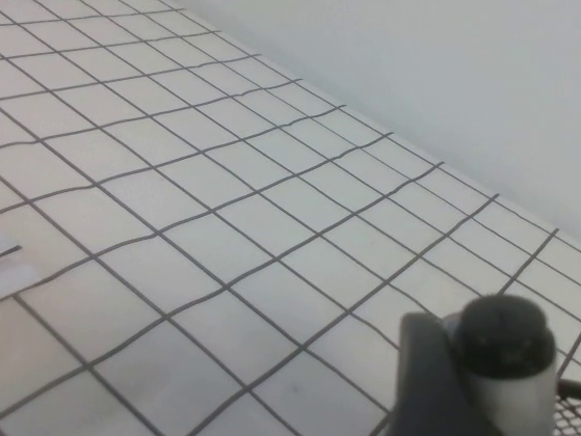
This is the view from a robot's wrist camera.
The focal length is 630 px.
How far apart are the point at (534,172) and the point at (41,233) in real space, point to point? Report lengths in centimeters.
I get 33.4 centimeters.
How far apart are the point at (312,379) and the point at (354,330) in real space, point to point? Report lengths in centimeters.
I get 4.3 centimeters.
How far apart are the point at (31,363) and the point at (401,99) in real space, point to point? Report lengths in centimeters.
I get 35.8 centimeters.
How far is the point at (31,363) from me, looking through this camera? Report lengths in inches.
Maybe 9.4 inches.
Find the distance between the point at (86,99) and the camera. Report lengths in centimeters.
I'd say 41.9 centimeters.
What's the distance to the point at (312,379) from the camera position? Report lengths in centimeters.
27.2 centimeters from the camera.
